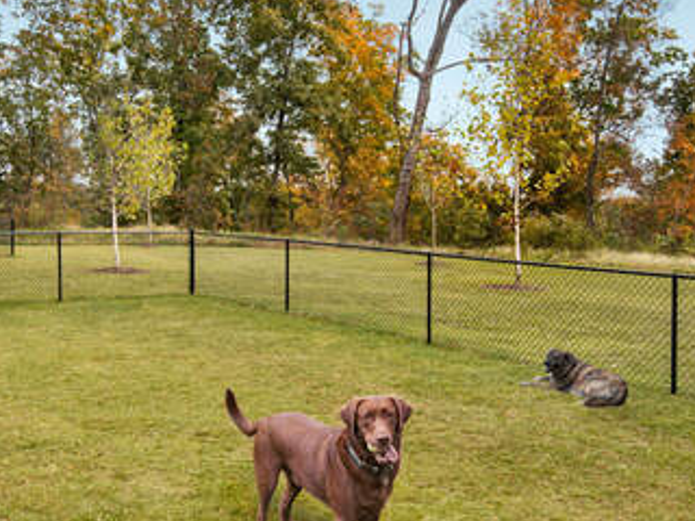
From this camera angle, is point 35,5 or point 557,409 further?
point 35,5

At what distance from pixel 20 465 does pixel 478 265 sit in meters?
17.4

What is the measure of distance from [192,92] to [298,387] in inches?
1398

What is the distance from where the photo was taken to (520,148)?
16561mm

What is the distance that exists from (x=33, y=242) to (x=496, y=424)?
25408mm

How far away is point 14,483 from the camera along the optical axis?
179 inches

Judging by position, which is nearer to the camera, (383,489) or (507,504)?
(383,489)

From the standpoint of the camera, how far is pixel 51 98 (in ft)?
133

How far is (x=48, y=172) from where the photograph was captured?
136 feet

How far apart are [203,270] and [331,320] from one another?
811cm

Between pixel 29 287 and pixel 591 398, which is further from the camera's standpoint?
pixel 29 287

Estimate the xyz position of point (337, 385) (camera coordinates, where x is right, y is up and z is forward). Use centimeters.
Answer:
(-11, -122, 752)

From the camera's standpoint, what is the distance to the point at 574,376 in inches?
297

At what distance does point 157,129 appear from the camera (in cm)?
2115

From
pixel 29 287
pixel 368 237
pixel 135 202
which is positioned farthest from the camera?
pixel 368 237

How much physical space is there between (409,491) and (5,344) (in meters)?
6.12

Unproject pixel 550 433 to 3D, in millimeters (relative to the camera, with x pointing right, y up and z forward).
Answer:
(1591, -1374, 6252)

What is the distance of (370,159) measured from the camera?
41794mm

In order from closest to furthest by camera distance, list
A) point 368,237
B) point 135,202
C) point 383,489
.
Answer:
1. point 383,489
2. point 135,202
3. point 368,237

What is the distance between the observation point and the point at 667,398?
24.8ft

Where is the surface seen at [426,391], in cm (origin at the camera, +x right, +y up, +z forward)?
(74, -126, 744)

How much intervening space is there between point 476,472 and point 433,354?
156 inches

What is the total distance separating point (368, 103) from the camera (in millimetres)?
40900
